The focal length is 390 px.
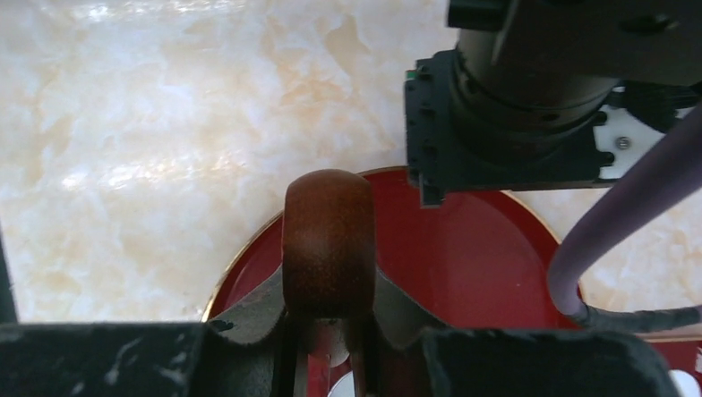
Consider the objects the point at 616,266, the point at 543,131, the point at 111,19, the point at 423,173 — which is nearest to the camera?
the point at 543,131

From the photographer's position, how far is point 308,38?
270mm

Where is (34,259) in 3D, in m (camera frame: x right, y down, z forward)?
(-0.212, 0.041, 0.251)

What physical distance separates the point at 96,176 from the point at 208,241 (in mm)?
85

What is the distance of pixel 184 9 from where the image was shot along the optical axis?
25.3 cm

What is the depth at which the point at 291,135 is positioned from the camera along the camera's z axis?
275 millimetres

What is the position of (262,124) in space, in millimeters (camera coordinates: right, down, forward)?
(-62, -52, 270)

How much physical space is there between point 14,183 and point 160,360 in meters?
0.296

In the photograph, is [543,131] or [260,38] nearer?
[543,131]

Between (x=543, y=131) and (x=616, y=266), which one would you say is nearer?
(x=543, y=131)

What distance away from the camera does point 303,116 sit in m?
0.275

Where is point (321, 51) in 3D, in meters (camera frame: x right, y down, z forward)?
(-0.021, -0.104, 0.273)

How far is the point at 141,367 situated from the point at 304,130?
25.3 centimetres

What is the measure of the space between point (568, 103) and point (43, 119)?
29.6cm

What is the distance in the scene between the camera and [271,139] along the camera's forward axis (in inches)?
10.73

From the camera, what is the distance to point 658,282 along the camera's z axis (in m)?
0.348

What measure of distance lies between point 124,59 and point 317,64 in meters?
0.128

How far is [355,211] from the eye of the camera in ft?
0.232

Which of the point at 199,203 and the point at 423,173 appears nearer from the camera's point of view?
the point at 423,173

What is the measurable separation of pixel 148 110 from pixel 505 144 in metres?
0.225

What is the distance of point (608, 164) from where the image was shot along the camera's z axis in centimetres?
17.3

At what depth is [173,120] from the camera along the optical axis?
25.9 cm

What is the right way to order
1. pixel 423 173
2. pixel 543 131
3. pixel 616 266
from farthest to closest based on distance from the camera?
pixel 616 266 → pixel 423 173 → pixel 543 131
